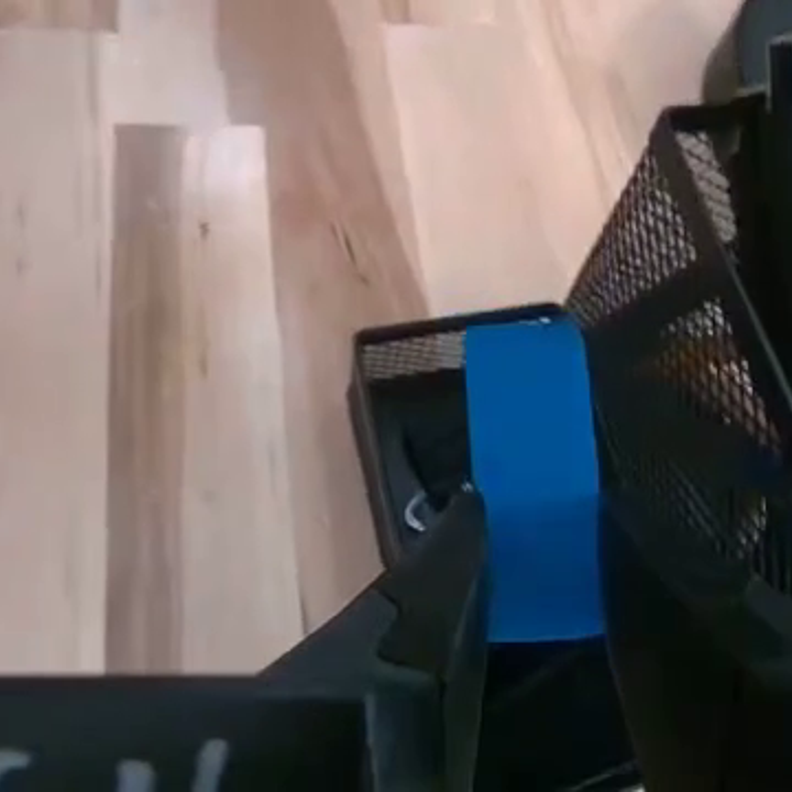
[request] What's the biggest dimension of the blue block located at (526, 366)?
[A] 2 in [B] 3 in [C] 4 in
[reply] [A]
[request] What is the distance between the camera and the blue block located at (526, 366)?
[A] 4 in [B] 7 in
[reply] [A]
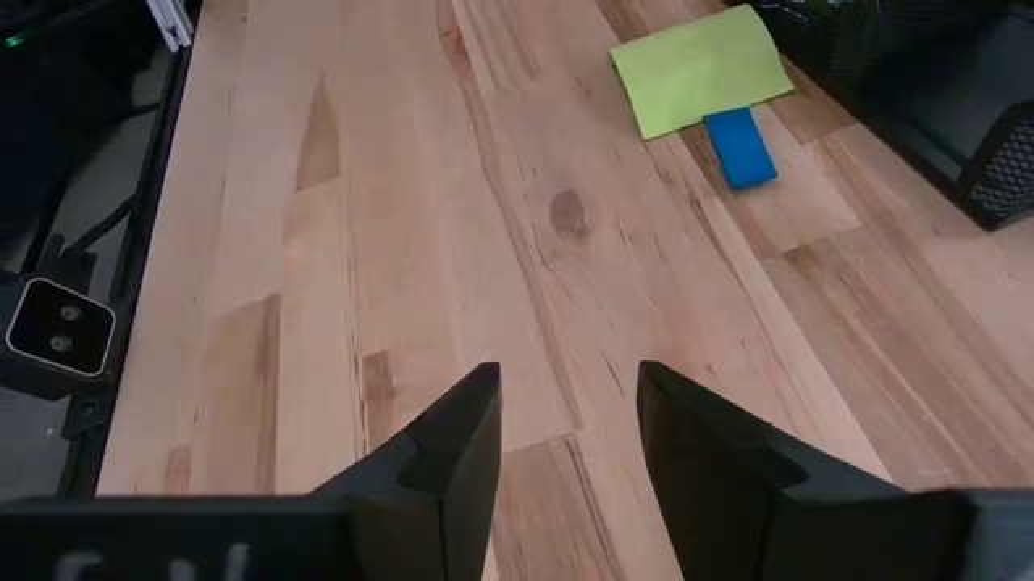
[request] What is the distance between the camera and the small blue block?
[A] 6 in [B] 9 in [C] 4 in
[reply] [B]
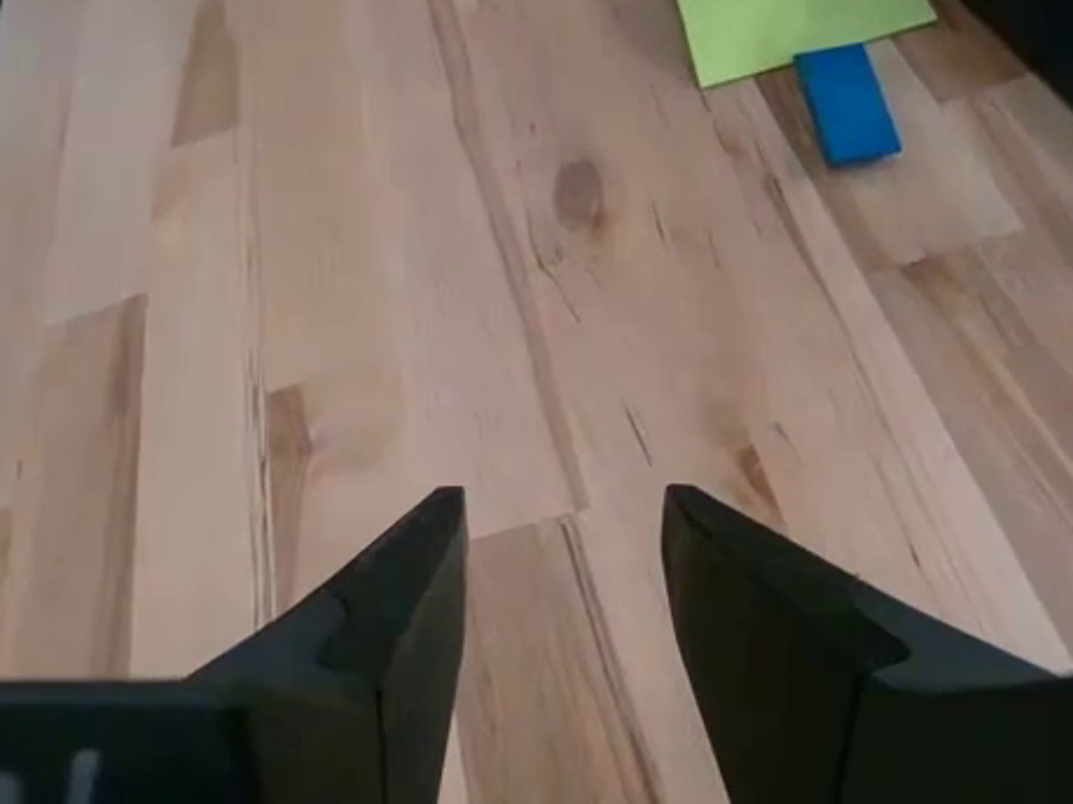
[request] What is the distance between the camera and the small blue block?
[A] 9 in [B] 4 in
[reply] [A]
